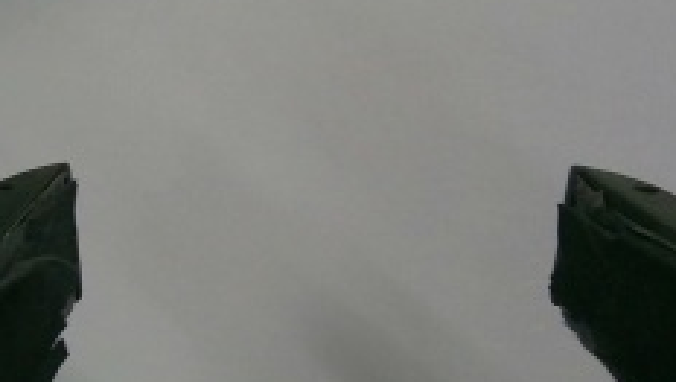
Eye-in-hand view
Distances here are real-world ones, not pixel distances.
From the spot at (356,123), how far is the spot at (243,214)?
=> 44 mm
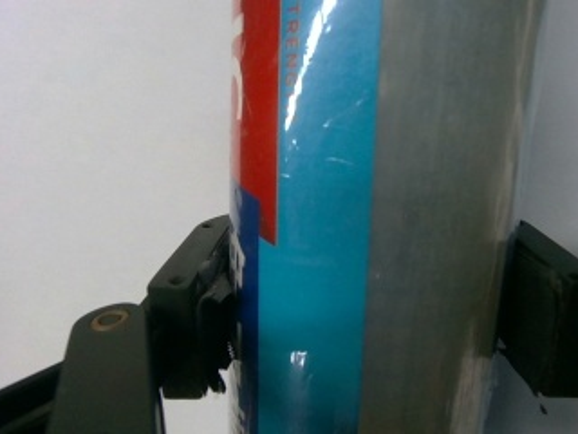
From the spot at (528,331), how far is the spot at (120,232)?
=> 203 mm
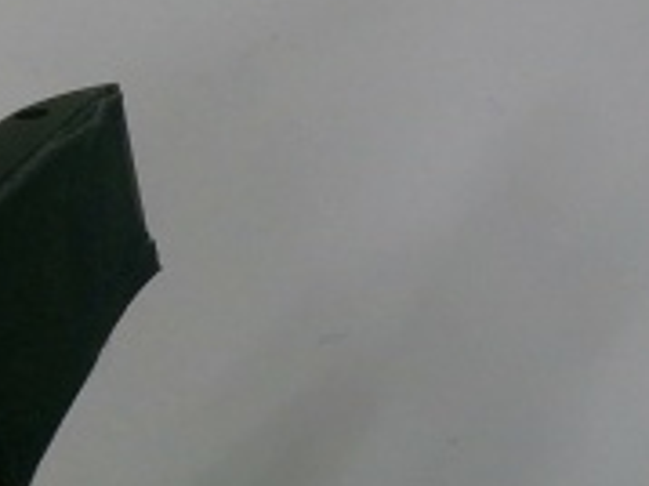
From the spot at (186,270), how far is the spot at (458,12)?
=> 93 mm
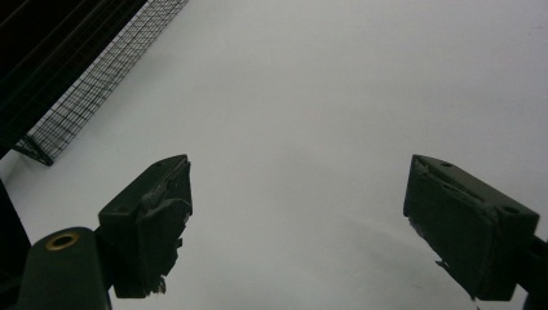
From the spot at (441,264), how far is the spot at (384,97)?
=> 108 mm
